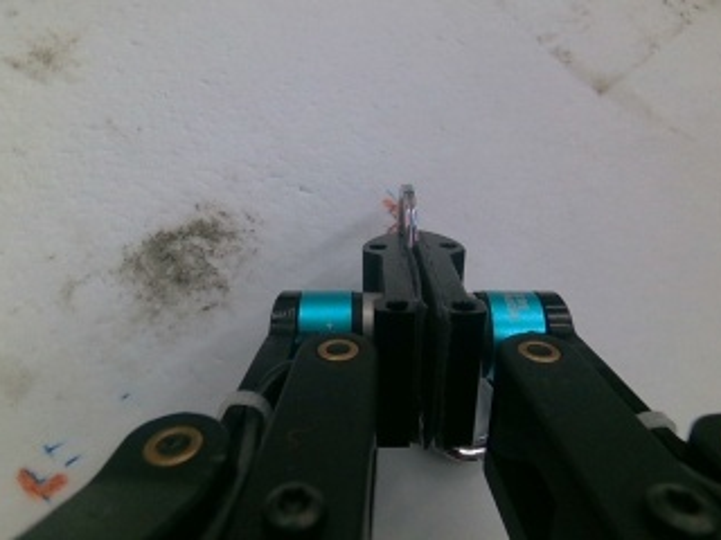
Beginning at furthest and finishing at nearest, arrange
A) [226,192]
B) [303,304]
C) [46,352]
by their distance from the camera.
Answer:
[226,192]
[46,352]
[303,304]

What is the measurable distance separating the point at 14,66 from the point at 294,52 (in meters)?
0.077

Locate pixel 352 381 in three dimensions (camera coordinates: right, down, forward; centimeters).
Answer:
(-0.1, 1.5, 6.7)

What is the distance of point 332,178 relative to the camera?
0.136m

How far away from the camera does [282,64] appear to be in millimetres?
149

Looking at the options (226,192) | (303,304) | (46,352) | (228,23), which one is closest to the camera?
(303,304)

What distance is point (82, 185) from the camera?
124 millimetres

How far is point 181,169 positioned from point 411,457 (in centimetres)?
9.3

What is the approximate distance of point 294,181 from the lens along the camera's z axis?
13.4 cm

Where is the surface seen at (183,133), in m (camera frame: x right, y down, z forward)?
(-0.048, -0.037, 0.134)

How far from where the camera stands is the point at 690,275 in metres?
0.141

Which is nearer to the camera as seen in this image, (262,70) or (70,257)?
(70,257)

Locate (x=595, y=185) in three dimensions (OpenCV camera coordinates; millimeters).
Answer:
(72, -26, 149)

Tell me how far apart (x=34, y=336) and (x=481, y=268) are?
108mm

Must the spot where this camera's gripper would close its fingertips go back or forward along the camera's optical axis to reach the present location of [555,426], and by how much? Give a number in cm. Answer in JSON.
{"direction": "back", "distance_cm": 5.5}

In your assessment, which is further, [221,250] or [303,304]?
[221,250]

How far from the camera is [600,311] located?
0.433 feet

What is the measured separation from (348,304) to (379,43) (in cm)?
10.8

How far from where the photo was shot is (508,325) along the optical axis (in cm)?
8.4

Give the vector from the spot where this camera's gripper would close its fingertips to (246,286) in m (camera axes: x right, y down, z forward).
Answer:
(-0.039, -0.003, 0.007)

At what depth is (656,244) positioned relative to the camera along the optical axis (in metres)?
0.144

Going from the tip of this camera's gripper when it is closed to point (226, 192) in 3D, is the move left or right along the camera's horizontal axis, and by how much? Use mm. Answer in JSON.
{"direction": "left", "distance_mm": 46}

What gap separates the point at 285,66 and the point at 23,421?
0.115 m

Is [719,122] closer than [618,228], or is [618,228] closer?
[618,228]

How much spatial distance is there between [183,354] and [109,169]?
54mm

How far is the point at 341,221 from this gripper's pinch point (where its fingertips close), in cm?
3.1

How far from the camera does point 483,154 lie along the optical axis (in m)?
0.147
